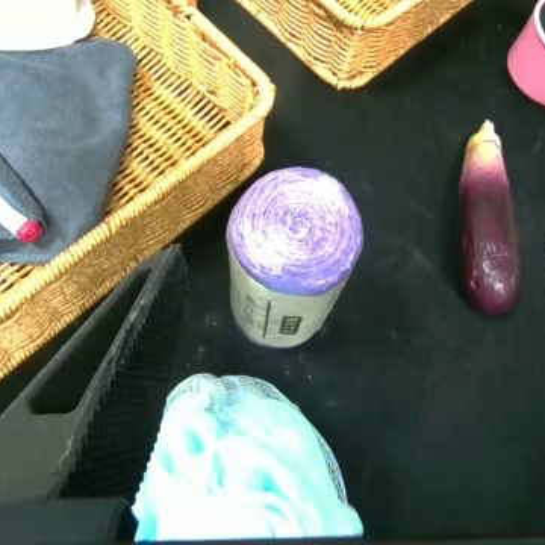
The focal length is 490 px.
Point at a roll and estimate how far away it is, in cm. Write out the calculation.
Location: (295, 233)
Edges: (229, 258), (358, 258)
Size in the image = 358 - 229 = 129 px
True size: about 5.9 cm
Depth = focal length * true size / size in the image = 490 * 5.9 / 129 = 22.4 cm
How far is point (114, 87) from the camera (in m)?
0.334
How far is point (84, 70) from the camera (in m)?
0.330
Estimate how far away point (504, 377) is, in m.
0.337
